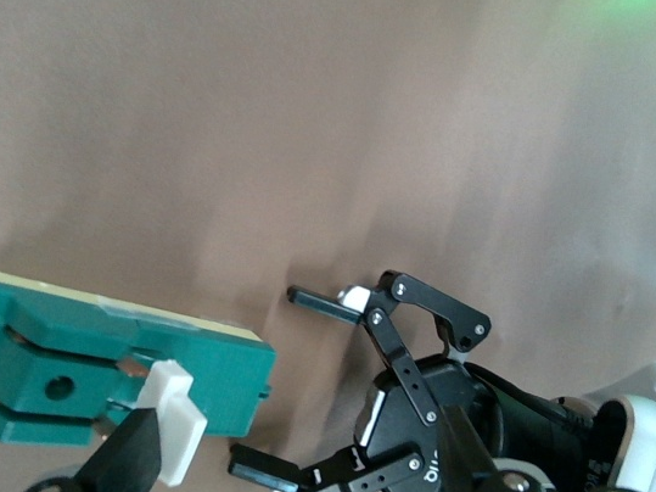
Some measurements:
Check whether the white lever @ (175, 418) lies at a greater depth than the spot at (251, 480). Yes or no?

no

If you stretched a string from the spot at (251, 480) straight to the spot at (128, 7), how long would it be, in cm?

~22.4 cm

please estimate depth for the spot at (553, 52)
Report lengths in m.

~0.342 m

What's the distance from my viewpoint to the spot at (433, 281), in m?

~0.318 m

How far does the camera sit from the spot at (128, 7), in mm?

~185 mm

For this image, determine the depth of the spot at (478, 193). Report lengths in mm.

~326 mm

